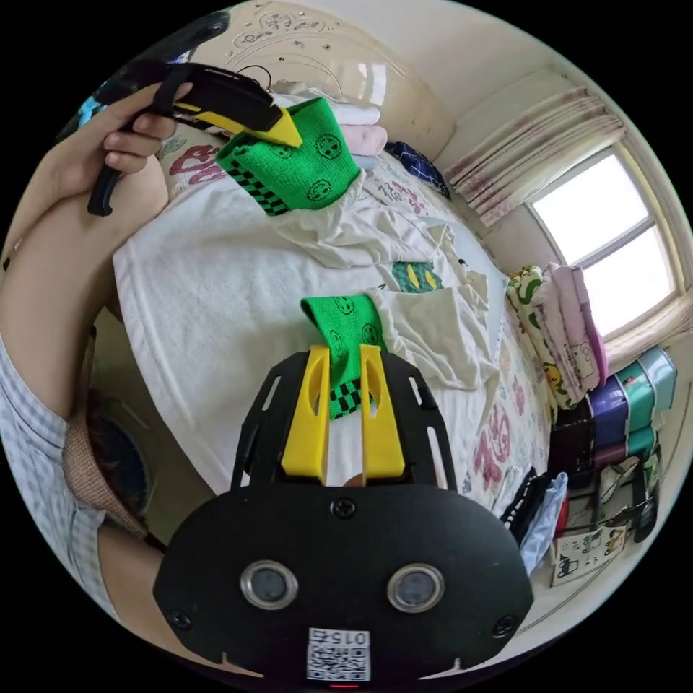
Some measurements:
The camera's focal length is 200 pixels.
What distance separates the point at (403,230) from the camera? 63.9 cm
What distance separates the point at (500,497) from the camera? 51.0 cm
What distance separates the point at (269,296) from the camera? 30.5 cm
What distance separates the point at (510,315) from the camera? 136.7 cm
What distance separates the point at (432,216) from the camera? 108.4 cm
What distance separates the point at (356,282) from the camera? 41.5 cm
